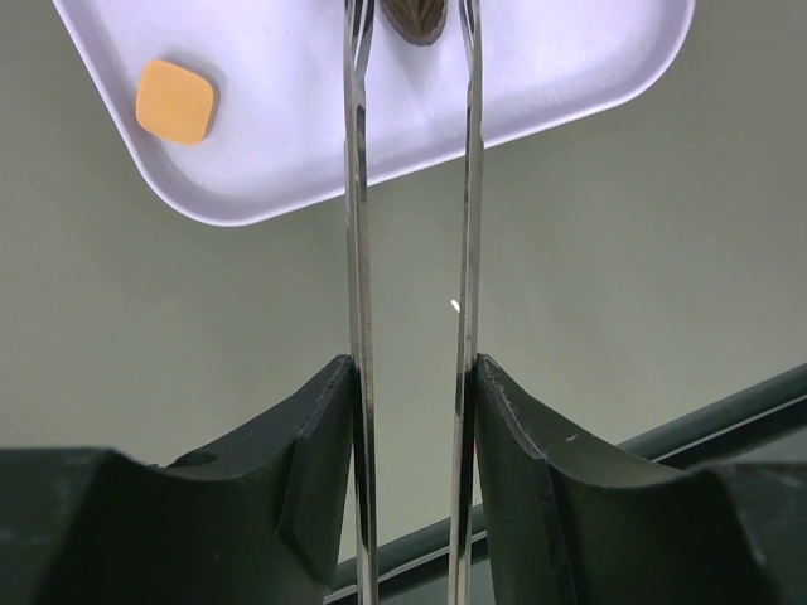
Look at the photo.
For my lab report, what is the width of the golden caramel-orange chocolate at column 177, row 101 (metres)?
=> 0.028 m
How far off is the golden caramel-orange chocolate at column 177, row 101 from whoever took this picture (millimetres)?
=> 186 mm
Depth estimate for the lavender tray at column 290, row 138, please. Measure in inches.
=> 7.9 in
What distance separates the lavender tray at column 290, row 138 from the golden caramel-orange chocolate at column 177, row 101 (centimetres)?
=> 4.4 cm
